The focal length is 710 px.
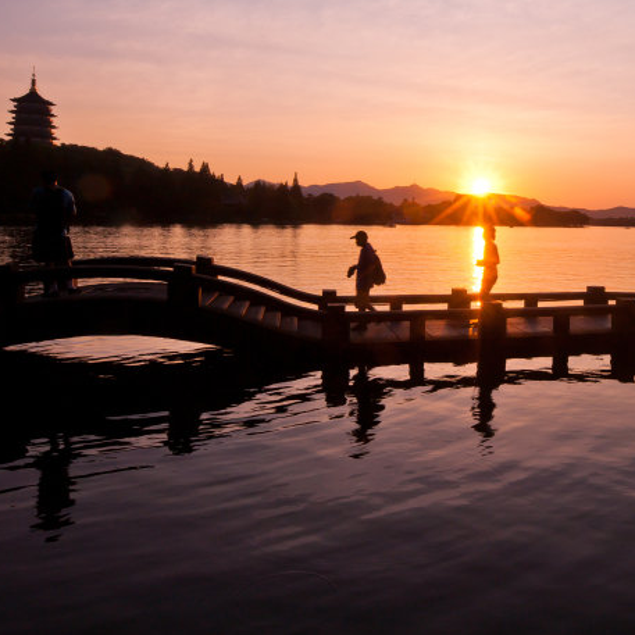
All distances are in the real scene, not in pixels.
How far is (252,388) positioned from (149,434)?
11.4 ft

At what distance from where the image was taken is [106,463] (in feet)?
30.0

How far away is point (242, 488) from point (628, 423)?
6.85m

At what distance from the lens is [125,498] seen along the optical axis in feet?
26.0

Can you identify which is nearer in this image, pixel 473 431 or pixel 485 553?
pixel 485 553

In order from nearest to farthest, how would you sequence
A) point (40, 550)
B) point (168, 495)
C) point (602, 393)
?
point (40, 550)
point (168, 495)
point (602, 393)

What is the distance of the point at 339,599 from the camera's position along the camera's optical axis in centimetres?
588

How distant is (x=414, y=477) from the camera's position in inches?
352

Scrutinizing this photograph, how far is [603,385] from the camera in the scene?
1487 centimetres

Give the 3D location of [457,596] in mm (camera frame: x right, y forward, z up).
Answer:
(1139, 6011, -2277)

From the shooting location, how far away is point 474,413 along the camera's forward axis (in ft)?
40.3

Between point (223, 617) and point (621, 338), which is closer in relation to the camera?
point (223, 617)

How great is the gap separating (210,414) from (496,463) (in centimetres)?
467

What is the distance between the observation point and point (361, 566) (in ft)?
21.2

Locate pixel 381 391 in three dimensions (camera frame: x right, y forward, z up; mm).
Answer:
(1221, 13844, -1411)

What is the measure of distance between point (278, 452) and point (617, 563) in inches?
176

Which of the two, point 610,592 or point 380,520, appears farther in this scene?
point 380,520

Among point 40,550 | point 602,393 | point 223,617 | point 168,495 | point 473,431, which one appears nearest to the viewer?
point 223,617

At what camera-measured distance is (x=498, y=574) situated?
253 inches

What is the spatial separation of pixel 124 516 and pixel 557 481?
5.13 meters

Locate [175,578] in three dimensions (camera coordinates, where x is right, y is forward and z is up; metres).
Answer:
(-1.21, 6.12, -2.23)

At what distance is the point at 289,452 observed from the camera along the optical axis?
9.81 m

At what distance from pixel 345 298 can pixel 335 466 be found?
9008 mm
